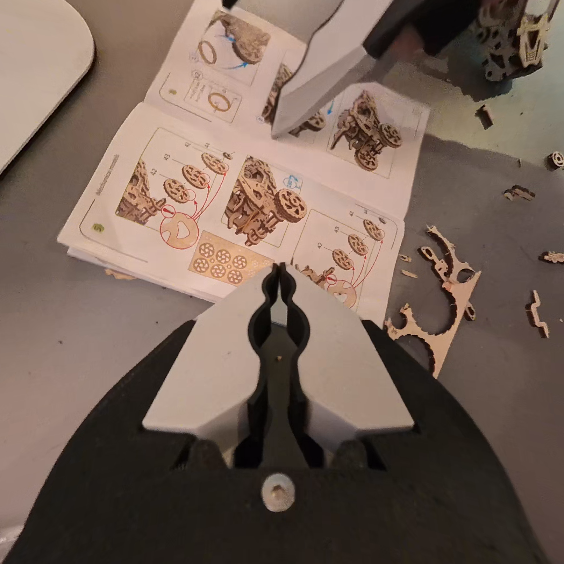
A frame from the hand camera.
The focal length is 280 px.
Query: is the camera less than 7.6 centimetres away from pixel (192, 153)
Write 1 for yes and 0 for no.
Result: 0
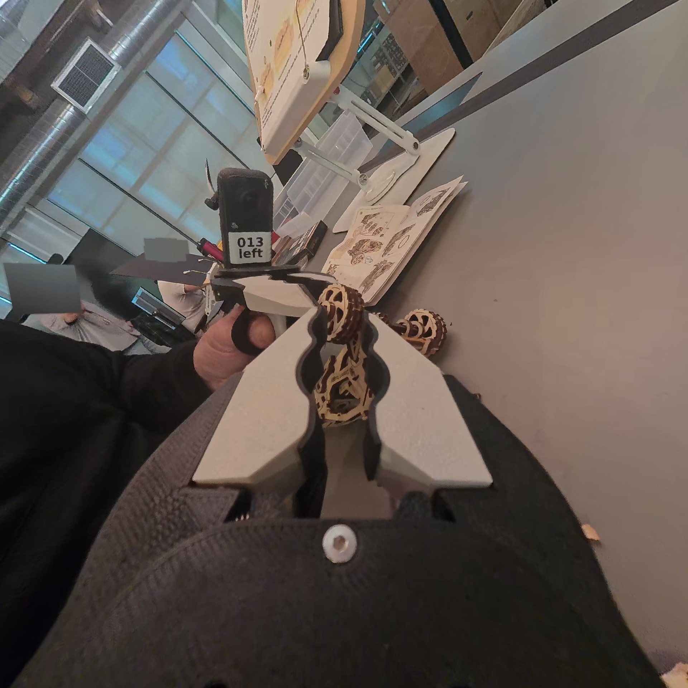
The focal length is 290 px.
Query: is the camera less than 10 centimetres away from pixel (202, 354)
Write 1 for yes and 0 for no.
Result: 0
